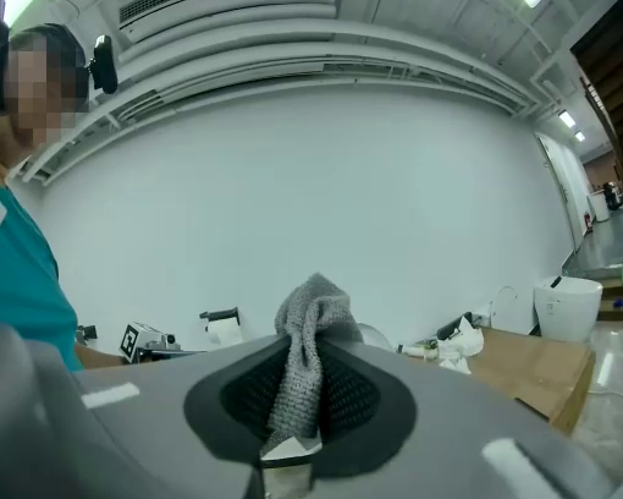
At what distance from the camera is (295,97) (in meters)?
1.12

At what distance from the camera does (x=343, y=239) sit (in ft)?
3.24

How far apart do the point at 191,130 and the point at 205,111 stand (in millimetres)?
188

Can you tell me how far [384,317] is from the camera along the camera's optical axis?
0.93 metres

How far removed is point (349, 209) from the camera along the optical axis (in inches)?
40.04

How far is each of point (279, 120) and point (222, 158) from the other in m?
0.46

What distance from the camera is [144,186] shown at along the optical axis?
0.95m

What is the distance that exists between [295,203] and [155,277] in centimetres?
92.5

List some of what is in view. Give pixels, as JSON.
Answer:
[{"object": "grey cloth", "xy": [307, 333]}]

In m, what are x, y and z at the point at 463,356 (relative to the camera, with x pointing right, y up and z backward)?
(0.684, -0.489, -0.633)

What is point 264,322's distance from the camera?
88.0 centimetres

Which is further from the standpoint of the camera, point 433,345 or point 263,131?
point 263,131

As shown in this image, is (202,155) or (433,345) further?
(202,155)

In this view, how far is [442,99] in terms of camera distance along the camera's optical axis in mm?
1232

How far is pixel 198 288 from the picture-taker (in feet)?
2.95

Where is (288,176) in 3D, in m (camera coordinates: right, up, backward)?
(-0.132, 0.425, -1.028)

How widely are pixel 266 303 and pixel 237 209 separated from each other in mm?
537

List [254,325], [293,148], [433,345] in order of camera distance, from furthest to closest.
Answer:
1. [293,148]
2. [254,325]
3. [433,345]
